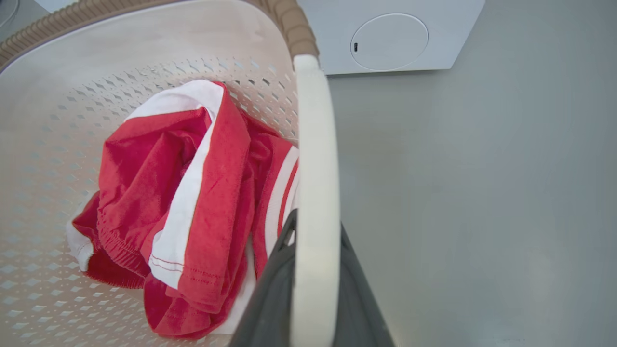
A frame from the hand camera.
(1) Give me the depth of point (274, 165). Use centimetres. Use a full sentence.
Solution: In camera coordinates, point (274, 165) has a depth of 19.0 cm.
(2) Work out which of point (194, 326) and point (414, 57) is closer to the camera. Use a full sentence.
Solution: Weighing point (194, 326) against point (414, 57) for camera distance, the nearer is point (194, 326).
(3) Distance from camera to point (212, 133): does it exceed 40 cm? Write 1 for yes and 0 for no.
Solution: 0
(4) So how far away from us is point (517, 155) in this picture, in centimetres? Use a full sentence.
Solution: Looking through the camera, point (517, 155) is about 37.1 cm away.
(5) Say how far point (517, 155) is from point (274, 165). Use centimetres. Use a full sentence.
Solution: Point (517, 155) and point (274, 165) are 41.3 cm apart.
